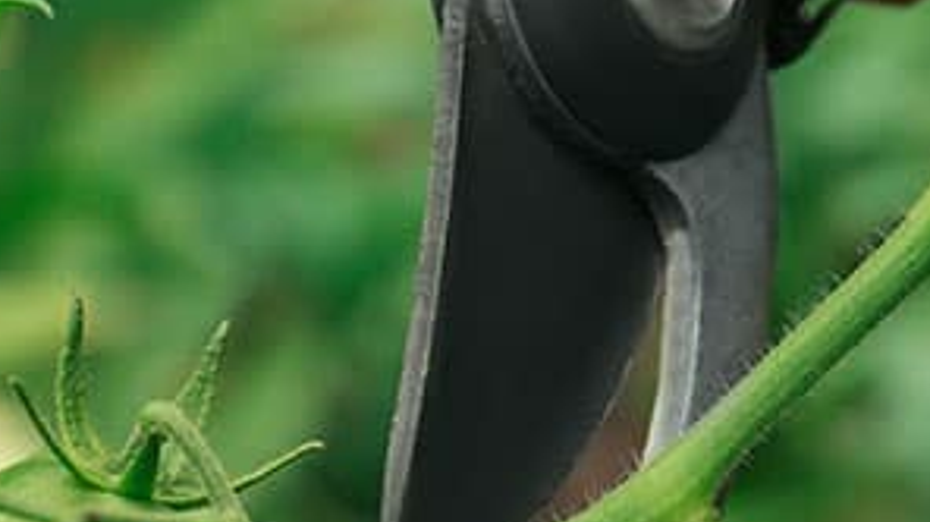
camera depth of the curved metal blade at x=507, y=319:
44.2 centimeters
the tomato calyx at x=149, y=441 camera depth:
39.8 centimeters
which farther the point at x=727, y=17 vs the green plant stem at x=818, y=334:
the point at x=727, y=17
